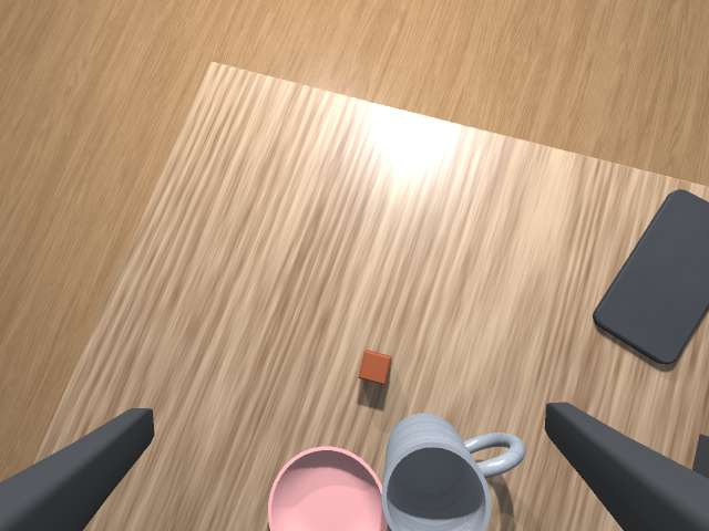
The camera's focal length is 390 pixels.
At what distance from the camera does the cube at column 374, row 367 appear, in centimeters? A rough figure will do. 32
At what distance from the camera does the bowl at column 326, row 493 appear, in centimeters? A rough figure will do. 33
At what distance from the camera does the surface at column 175, row 270 appear, in centimeters? A rough figure will do. 38
At what distance from the camera does the mug at column 441, row 476 appear, in centimeters? A rough figure will do. 32
